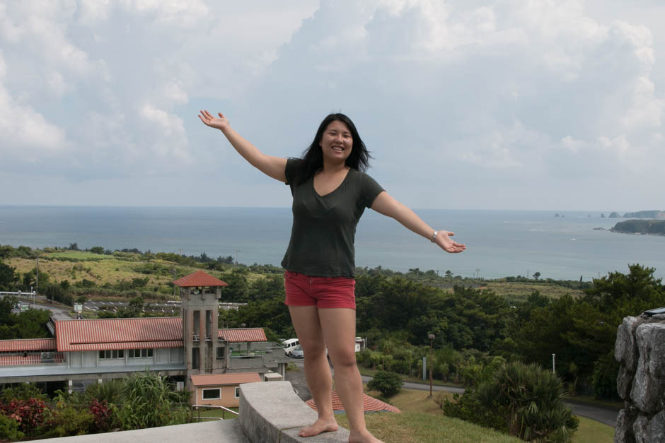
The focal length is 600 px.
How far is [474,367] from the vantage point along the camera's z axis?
19703mm

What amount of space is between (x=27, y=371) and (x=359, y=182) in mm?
15370

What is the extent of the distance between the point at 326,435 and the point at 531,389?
20.9ft

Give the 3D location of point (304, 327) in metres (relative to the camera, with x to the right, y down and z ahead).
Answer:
(-0.14, 0.54, 3.03)

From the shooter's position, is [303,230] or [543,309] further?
[543,309]

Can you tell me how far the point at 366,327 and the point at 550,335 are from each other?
14181 millimetres

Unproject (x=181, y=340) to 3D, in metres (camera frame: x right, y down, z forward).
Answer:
(-4.45, 3.50, 17.66)

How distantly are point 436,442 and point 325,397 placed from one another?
36.2 inches

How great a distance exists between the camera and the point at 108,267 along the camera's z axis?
1797 inches

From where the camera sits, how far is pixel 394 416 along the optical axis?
4.68 metres

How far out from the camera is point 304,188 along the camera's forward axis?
3.03 metres

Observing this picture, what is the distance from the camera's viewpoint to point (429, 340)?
2891cm

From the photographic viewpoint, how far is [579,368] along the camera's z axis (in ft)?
59.8

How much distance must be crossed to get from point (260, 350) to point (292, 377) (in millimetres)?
2728

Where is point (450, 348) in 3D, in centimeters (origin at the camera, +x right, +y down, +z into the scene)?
(503, 544, 2558)

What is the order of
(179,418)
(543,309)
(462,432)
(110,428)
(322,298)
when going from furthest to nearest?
(543,309), (179,418), (110,428), (462,432), (322,298)

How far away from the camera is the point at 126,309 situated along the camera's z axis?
1083 inches

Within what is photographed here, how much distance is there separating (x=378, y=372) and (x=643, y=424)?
17361 mm

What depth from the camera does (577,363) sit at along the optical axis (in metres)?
18.3

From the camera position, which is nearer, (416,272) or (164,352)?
(164,352)

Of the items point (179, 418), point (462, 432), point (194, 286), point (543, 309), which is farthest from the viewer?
point (543, 309)

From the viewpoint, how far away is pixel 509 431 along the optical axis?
867 cm

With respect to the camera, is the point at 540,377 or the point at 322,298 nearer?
the point at 322,298
